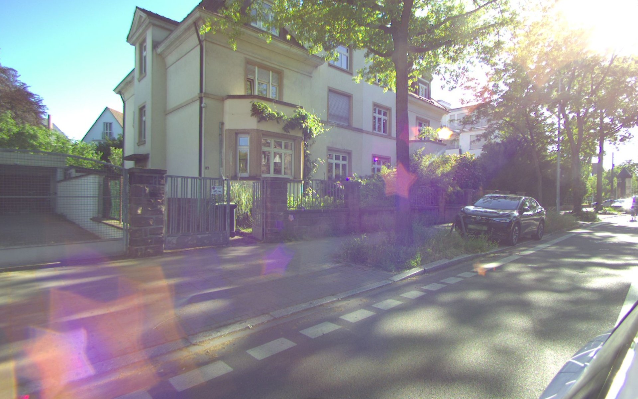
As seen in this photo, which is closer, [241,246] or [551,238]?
[241,246]

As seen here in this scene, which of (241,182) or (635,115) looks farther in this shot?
(635,115)

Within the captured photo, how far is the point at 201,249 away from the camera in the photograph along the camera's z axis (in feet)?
25.5

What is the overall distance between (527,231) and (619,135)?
2976 centimetres

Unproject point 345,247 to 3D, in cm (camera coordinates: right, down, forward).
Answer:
(72, 117, 776)

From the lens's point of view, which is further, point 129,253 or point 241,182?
point 241,182

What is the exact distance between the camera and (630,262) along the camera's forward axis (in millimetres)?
7668

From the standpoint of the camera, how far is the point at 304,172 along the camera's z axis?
54.8 feet

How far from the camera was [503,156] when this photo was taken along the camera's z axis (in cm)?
2612

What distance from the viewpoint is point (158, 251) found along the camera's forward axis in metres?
7.15

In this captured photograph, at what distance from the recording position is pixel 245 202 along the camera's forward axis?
40.2 ft

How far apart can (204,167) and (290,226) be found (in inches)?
214

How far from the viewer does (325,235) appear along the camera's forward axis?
410 inches

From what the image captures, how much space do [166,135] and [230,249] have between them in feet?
34.9

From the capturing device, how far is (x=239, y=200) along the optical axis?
12337 mm

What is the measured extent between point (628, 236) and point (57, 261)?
59.6ft

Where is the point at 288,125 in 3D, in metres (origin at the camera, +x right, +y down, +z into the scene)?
(-1.15, -2.93, 14.25)

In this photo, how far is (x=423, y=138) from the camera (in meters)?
23.0

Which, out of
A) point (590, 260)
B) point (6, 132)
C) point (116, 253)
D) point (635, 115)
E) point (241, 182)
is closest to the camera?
point (116, 253)

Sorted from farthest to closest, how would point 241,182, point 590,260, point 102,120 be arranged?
point 102,120 > point 241,182 > point 590,260

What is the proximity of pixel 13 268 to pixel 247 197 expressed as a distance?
739cm

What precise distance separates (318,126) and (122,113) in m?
14.3

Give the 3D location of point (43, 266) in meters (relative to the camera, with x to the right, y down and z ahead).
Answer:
(-4.88, 1.22, 5.93)
